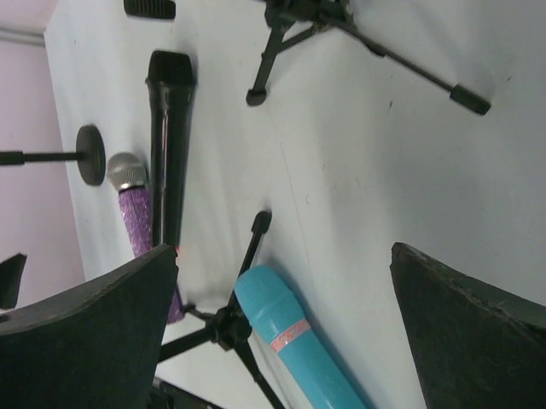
Quick one: is the purple glitter microphone leftward of the tool tip? True or false? Answer: true
Quick one: is the small black tripod stand at x=225, y=331 leftward of the tool tip? True or false? Answer: true
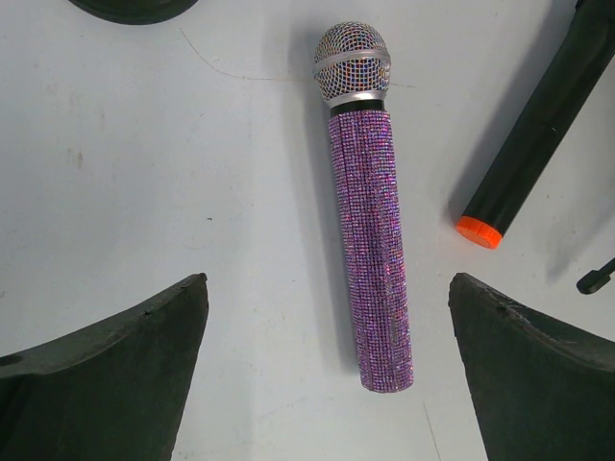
Quick one: is the purple glitter microphone leftward of the tool tip? True or false? Answer: false
Quick one: is the black mic at x=608, y=19 leftward of the tool tip? True or false? Answer: false
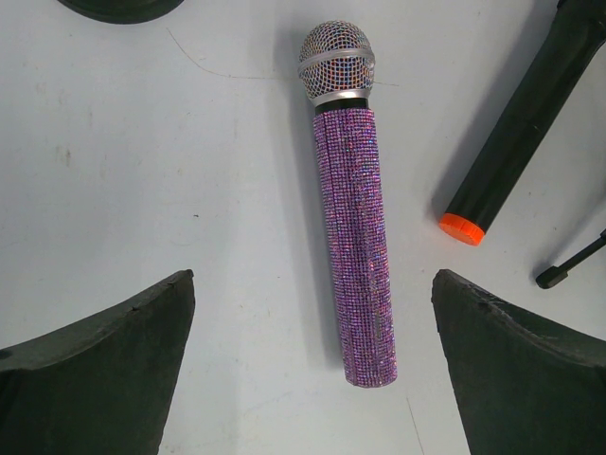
Quick one: is the black mic at x=589, y=19 leftward of the tool tip? True or false? Answer: false
Quick one: is the purple glitter microphone leftward of the tool tip? True or false? Answer: false
